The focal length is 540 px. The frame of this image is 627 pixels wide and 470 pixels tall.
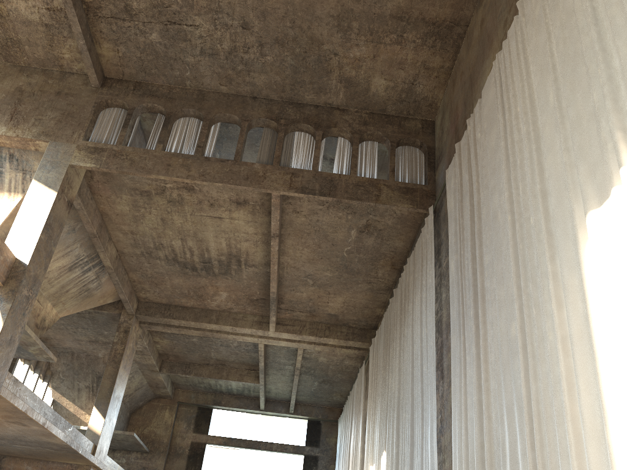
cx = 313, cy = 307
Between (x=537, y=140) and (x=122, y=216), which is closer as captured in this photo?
(x=537, y=140)

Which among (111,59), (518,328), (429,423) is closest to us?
(518,328)

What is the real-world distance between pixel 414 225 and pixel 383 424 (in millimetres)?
5136

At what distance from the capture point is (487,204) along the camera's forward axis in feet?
25.7

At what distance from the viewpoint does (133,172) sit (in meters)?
11.6

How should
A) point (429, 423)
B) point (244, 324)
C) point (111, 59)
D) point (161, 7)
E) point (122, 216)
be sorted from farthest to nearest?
point (244, 324) > point (122, 216) > point (111, 59) > point (161, 7) > point (429, 423)

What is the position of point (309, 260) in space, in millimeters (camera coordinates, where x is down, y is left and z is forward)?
(-1322, 111, 15020)

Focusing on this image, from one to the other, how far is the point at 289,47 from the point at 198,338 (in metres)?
11.9

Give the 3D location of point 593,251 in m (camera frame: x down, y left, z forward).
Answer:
(-0.49, -2.44, 4.70)

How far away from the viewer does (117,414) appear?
17.4 metres

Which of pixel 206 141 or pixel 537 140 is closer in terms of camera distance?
pixel 537 140

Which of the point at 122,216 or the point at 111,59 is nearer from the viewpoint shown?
the point at 111,59

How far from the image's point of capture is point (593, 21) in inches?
205

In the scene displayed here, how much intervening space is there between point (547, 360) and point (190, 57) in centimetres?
1046

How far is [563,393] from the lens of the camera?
4914 millimetres

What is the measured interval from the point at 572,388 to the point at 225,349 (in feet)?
57.3

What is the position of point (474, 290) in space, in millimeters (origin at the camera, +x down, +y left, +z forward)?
(-255, -2373, 7914)

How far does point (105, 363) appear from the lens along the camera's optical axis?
860 inches

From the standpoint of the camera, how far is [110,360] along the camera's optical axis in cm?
1721

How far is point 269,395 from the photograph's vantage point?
84.8 ft

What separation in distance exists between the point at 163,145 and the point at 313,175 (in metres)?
3.44

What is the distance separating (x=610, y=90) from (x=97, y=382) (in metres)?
21.5

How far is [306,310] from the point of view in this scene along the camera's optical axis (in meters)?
17.7
